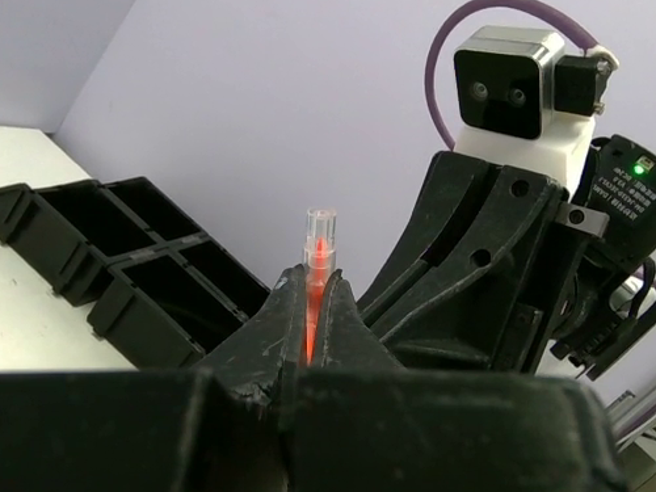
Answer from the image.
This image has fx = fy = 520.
Seen from the camera, the point at 280,261 lies at a depth of 85 cm.
The distance from the point at 266,222 to the point at 139,0 is 42 cm.
Along the camera's viewing axis, the point at 155,113 is 86 cm out.
The point at 139,0 is at a depth of 84 cm.
